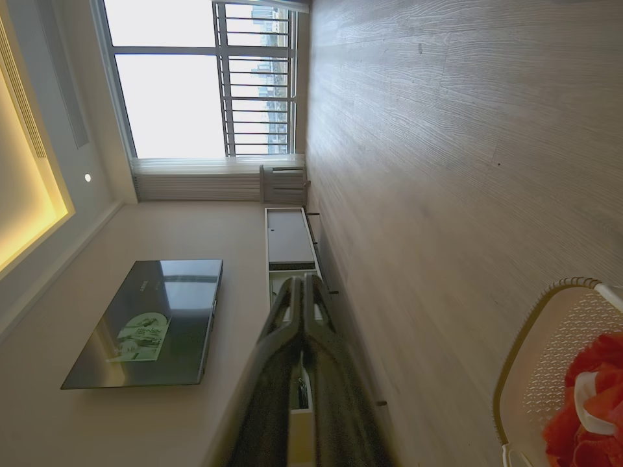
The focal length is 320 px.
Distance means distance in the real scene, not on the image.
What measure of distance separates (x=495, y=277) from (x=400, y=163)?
0.597 metres

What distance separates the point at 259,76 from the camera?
11.945 ft

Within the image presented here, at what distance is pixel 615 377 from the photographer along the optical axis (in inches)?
15.66

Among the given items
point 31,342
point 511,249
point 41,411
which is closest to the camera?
point 511,249

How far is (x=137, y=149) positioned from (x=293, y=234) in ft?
8.717

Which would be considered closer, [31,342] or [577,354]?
[577,354]

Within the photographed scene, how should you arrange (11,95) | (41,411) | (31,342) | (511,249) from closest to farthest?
(511,249) < (41,411) < (31,342) < (11,95)

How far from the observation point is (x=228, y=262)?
108.92 inches

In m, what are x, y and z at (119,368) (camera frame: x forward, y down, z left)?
(1.739, 0.755, 1.073)

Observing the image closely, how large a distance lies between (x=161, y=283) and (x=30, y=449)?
118.4 cm

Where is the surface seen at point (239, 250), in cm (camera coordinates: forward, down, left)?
(293.2, 16.1, 66.7)

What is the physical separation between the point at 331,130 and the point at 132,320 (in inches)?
75.42

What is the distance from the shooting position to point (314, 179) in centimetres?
328.0

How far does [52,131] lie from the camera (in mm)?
2873

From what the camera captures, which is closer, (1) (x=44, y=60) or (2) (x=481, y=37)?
(2) (x=481, y=37)

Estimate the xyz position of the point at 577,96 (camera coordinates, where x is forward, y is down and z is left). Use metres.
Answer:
(0.496, -0.213, -0.413)

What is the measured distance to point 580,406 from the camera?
0.421 m

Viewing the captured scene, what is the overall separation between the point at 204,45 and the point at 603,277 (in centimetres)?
398.2

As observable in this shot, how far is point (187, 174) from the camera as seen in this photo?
3.662 metres

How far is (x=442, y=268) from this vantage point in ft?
3.055

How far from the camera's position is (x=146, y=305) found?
2188mm

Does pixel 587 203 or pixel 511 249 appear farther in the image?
pixel 511 249

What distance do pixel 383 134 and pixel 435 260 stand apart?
61.8cm
